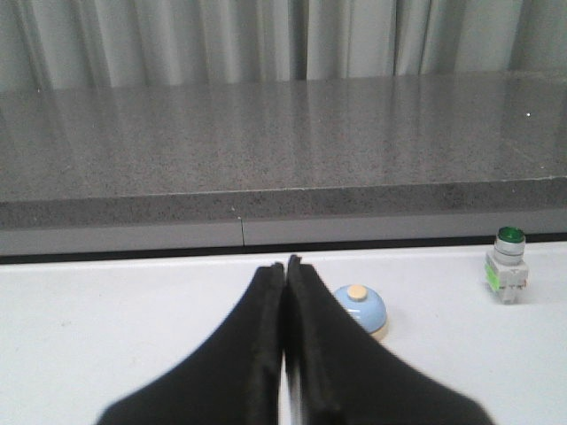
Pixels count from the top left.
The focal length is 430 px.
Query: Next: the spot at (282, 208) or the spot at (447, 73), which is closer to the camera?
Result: The spot at (282, 208).
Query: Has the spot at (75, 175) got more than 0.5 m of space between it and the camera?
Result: Yes.
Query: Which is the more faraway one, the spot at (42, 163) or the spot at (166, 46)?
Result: The spot at (166, 46).
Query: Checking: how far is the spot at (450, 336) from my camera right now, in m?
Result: Approx. 0.430 m.
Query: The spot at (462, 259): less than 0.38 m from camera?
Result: No.
